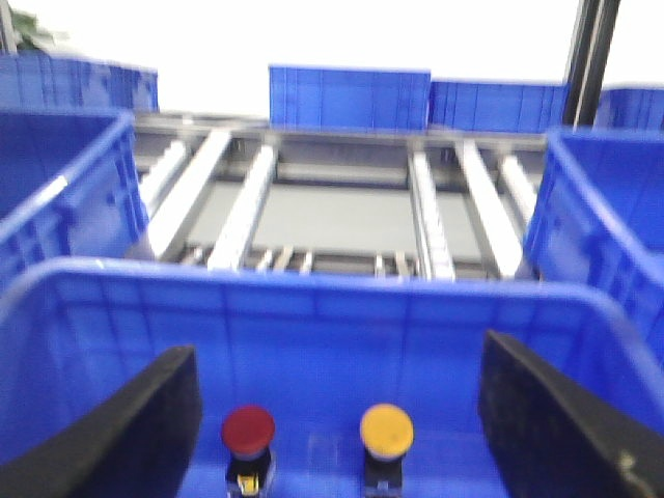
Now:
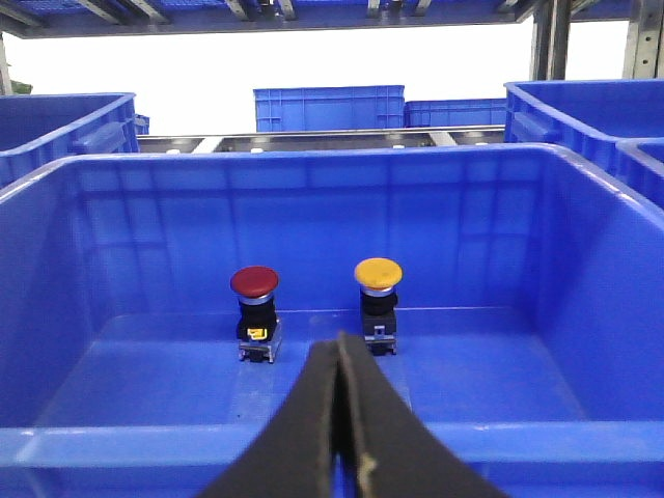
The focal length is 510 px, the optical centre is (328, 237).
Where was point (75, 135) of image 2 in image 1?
[62, 194]
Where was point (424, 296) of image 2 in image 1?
[435, 422]
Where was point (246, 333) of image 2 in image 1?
[236, 480]
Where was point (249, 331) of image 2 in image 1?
[239, 480]
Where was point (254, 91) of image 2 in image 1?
[269, 69]
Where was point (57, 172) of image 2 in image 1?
[32, 291]
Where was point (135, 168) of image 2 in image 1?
[121, 282]
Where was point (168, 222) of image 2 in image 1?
[157, 335]
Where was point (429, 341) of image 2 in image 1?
[436, 486]
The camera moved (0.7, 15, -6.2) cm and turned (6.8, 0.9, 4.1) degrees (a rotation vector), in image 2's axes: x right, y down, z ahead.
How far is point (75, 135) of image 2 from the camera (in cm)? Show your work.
In image 1: (62, 194)
Lens distortion: small
With the camera's turn undone = (62, 194) rotated by (-6.8, -0.9, -4.1) degrees = (52, 274)
Disparity in y = 274 - 135 = 139 px
Pixels from centre = 274 - 237 = 37 px
Depth = (focal length × move down - pixels from centre × move ahead) / disparity = (510 × 15 - 37 × (-6.2)) / 139 = (7650 - (-229.4)) / 139 = 7879.4 / 139 = 56.7 cm
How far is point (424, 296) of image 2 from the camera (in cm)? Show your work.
In image 1: (435, 422)
Lens distortion: small
With the camera's turn undone = (435, 422) rotated by (-6.8, -0.9, -4.1) degrees = (448, 485)
Disparity in y = 485 - 296 = 189 px
Pixels from centre = 485 - 237 = 248 px
Depth = (focal length × move down - pixels from centre × move ahead) / disparity = (510 × 15 - 248 × (-6.2)) / 189 = (7650 - (-1537.6)) / 189 = 9187.6 / 189 = 48.6 cm
